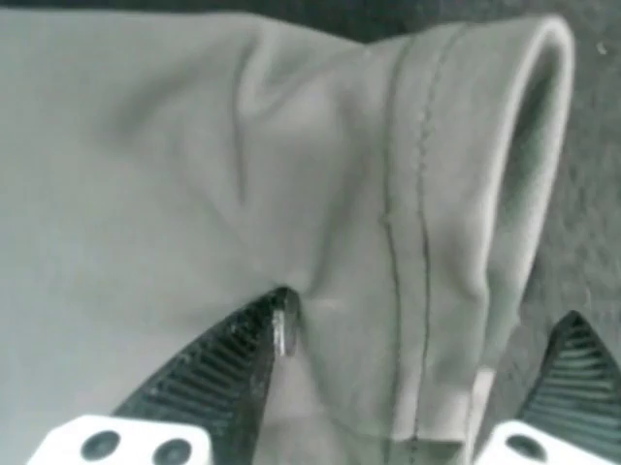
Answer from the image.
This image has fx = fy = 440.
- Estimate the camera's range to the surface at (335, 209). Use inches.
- It's about 4.9 inches away.
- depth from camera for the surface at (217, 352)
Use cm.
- Close to 10.0 centimetres.
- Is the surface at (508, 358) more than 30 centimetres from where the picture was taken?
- no
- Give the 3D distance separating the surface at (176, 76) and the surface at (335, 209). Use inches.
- They're about 2.3 inches apart.
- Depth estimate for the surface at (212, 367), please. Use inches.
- The camera is 3.8 inches from the surface at (212, 367).
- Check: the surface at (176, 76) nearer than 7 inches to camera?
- yes
